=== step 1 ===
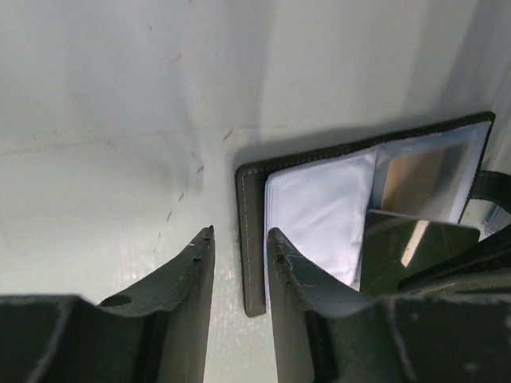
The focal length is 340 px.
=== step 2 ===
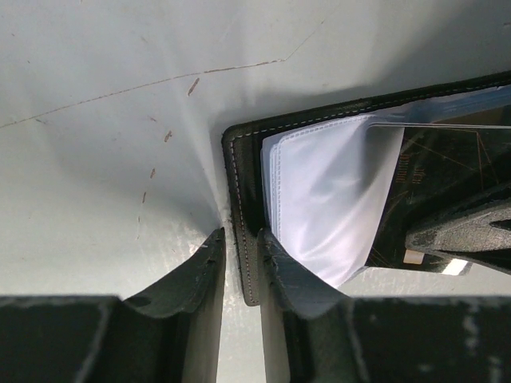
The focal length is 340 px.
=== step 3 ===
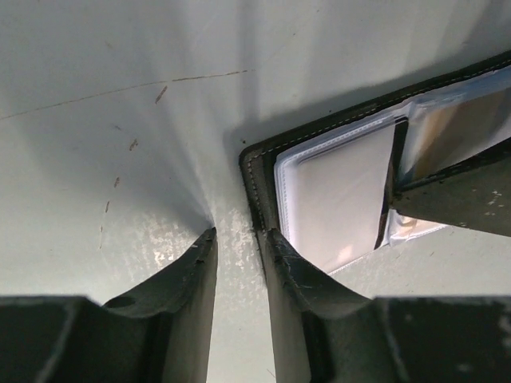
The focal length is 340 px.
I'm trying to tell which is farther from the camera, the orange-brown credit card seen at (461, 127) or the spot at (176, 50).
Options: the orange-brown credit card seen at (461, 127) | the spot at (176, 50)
the orange-brown credit card seen at (461, 127)
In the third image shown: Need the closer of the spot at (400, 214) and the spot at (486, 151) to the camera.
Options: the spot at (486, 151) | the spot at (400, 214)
the spot at (486, 151)
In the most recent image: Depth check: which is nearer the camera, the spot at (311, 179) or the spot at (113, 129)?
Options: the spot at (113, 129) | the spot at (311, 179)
the spot at (113, 129)
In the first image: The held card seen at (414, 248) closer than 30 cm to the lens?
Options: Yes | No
Yes
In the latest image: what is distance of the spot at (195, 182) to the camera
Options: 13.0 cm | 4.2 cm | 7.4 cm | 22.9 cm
13.0 cm
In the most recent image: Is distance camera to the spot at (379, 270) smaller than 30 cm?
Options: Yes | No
Yes
